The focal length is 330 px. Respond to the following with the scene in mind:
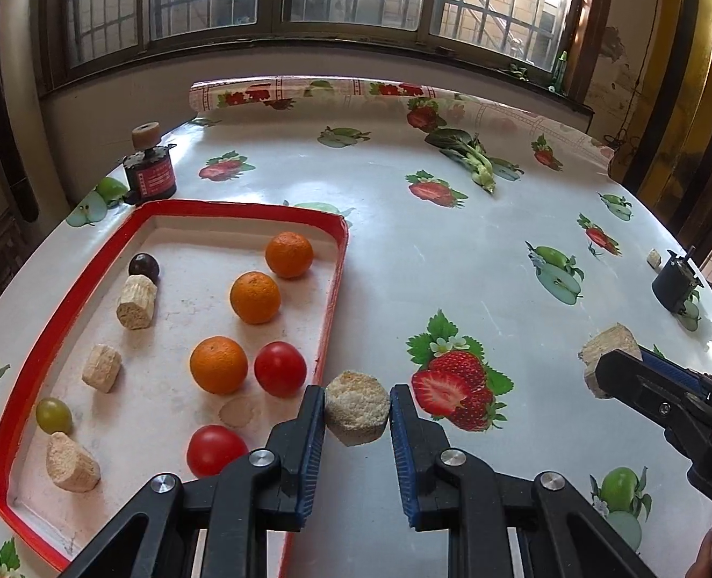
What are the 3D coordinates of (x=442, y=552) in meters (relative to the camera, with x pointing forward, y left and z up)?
(0.131, -0.047, -0.140)

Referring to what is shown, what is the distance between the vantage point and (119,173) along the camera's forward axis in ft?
1.085

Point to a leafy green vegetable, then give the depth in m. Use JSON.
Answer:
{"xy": [472, 156], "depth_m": 0.447}

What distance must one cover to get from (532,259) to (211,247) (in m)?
0.318

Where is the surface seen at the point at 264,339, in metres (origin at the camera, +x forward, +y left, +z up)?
(0.214, 0.061, -0.033)

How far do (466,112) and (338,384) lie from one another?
60.4 centimetres

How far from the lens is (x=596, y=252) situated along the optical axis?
1.160 feet

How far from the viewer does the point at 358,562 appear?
12.6cm

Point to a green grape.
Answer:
[54, 415]

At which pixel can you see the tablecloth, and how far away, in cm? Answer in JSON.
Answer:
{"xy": [453, 258], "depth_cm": 29.9}

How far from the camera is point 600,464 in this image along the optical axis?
0.542ft

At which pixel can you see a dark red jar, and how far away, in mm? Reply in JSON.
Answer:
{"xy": [151, 172], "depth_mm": 299}

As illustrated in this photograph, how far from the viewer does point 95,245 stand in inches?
10.54

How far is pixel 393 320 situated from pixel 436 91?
441 millimetres

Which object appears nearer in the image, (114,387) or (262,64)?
(114,387)

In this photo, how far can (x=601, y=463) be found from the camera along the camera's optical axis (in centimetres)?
16.6

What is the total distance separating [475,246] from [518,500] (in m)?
0.285

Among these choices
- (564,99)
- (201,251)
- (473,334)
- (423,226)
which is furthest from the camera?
(564,99)

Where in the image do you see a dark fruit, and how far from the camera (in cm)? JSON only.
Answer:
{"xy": [143, 266], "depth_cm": 22.1}

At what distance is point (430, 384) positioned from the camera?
0.206 meters

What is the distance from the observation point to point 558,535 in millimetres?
43

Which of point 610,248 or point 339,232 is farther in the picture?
point 610,248
